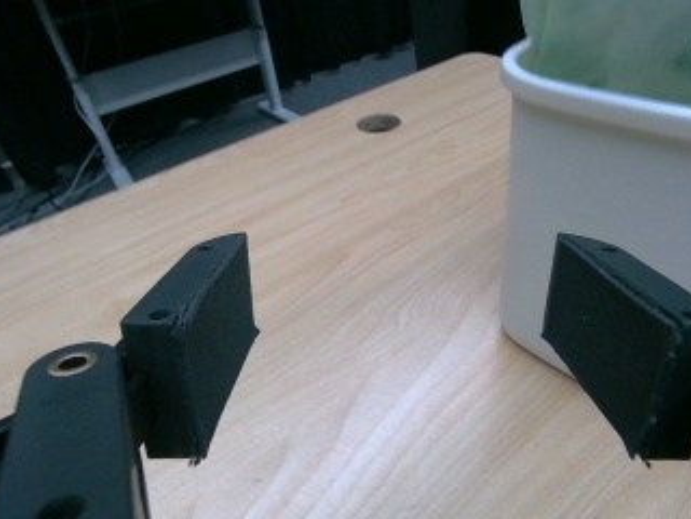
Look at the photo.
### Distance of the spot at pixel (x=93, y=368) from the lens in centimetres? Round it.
7 centimetres

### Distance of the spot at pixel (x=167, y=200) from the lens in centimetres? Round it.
44 centimetres

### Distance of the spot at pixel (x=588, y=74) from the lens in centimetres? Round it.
18 centimetres

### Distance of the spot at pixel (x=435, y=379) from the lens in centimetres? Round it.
26 centimetres

